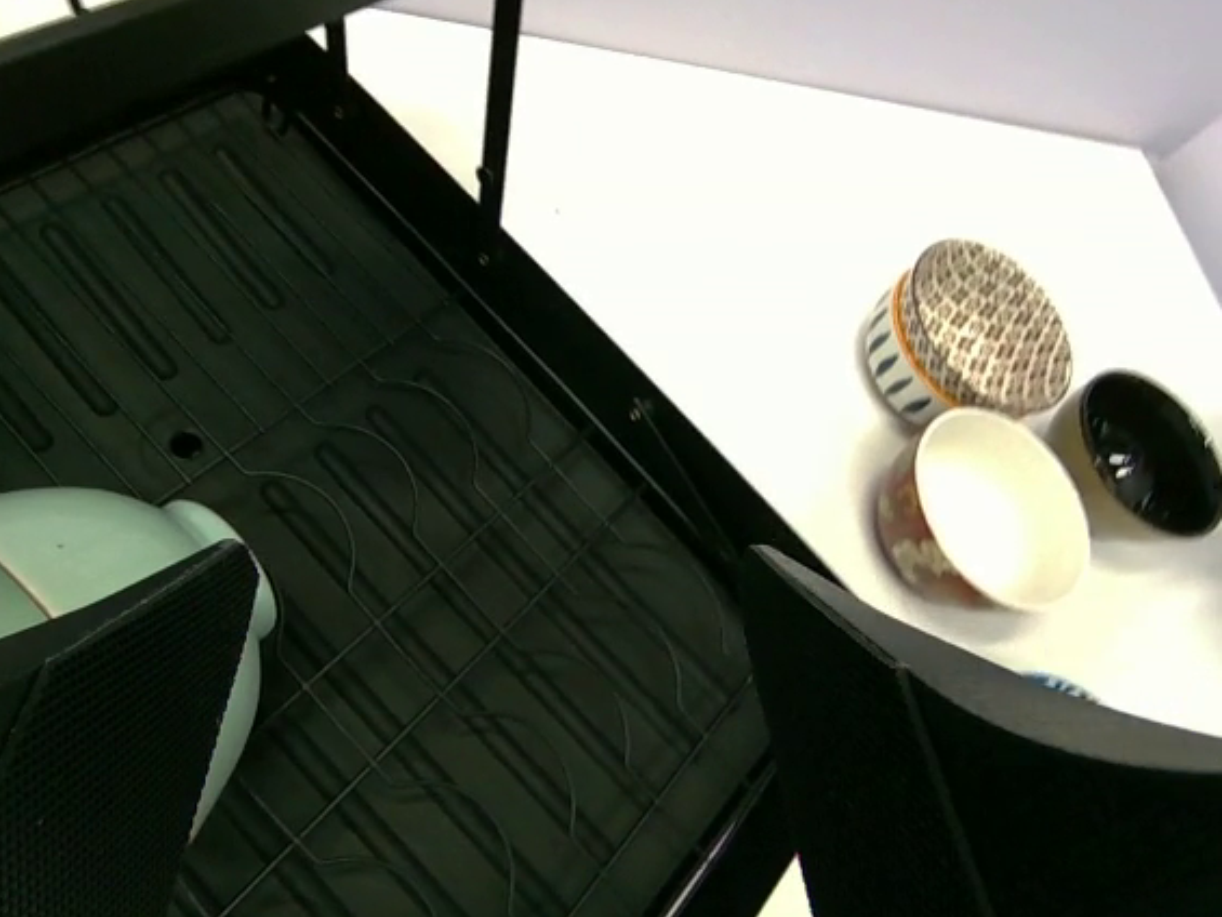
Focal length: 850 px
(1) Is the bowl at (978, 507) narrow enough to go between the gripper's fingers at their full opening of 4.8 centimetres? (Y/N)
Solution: N
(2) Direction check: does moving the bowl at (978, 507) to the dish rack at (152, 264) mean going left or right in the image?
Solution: Left
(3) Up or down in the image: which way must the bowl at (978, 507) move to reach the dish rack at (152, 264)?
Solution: Up
